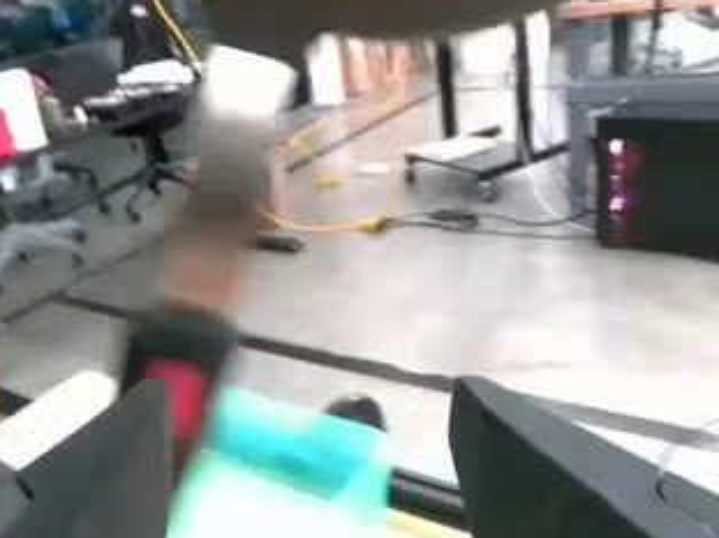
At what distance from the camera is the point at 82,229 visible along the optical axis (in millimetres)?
3630

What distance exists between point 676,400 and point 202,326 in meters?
2.056

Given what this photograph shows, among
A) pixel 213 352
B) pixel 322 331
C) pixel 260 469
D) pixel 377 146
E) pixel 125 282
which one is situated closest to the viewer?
pixel 213 352

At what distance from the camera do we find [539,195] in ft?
11.287

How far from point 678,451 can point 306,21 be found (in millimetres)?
1920

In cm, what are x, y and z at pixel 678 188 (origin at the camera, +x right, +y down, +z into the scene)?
(105.8, -27.2, 269.6)

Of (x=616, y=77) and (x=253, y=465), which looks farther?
(x=616, y=77)

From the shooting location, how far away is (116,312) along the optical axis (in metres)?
2.854

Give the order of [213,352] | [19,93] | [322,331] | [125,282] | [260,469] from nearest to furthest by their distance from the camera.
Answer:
[213,352] → [260,469] → [19,93] → [322,331] → [125,282]

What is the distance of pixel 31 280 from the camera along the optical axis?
324.9cm

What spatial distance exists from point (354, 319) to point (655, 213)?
43.83 inches

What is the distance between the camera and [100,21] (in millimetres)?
3685

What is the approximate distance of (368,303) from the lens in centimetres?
270.9

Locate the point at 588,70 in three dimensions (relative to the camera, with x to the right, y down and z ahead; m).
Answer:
(0.913, -0.809, 3.212)

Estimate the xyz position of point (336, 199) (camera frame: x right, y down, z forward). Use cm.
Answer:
(-12.8, -34.3, 374.9)

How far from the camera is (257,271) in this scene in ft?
10.100

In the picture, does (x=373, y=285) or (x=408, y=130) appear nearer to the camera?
(x=373, y=285)

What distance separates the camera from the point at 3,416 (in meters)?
2.226

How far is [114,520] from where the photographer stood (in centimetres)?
7.1

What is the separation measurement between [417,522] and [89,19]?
3.761 meters

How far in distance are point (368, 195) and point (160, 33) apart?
128.6 cm

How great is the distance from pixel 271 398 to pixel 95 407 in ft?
5.236
